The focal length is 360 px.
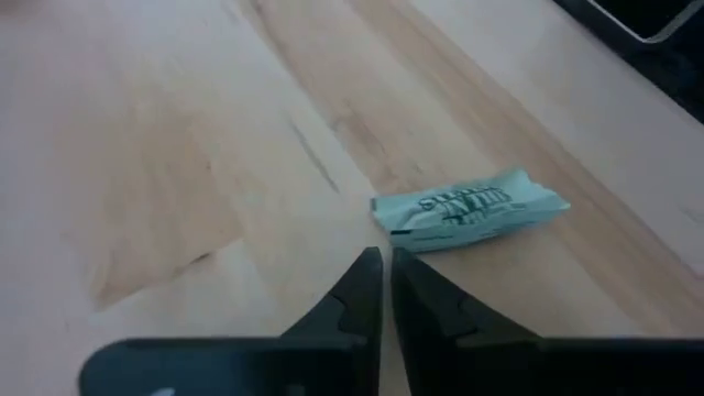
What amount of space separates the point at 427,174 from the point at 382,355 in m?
0.06

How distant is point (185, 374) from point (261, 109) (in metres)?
0.12

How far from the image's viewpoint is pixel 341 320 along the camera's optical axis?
63 mm

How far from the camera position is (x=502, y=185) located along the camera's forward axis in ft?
0.39

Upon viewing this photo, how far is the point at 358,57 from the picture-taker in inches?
6.09

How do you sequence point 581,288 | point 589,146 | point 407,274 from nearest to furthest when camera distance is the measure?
point 407,274 → point 581,288 → point 589,146

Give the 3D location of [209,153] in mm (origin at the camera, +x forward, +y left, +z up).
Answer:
(127, 52, 18)

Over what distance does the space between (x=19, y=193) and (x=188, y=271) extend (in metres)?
0.06

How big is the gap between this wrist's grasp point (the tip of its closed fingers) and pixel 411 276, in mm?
25

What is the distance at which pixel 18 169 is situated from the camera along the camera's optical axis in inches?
4.61

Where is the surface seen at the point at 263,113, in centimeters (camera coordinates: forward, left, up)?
(13.7, 3.5, 3.5)

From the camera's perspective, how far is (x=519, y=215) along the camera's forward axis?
0.372ft

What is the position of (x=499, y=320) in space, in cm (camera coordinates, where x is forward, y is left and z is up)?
(6.4, -2.6, -2.1)

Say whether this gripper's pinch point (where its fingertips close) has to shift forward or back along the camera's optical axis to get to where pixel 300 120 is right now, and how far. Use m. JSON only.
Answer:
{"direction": "forward", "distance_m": 0.028}

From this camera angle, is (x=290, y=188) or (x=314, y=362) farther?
(x=290, y=188)

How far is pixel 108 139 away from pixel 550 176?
0.16 m

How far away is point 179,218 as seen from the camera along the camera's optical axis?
116mm

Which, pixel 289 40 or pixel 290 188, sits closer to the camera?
pixel 290 188

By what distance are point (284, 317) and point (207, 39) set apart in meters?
0.12

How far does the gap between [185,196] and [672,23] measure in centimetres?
20.2

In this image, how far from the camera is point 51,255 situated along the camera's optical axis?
106 millimetres

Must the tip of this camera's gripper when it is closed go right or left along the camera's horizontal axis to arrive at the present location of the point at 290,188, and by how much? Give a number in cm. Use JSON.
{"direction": "left", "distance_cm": 3.2}

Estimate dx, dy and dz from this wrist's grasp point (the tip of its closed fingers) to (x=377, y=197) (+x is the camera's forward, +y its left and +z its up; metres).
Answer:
(0.011, 0.002, 0.021)

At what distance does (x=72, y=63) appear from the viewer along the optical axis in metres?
0.14

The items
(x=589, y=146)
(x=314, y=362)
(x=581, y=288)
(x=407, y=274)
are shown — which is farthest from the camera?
(x=589, y=146)

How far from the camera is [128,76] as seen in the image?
138 mm
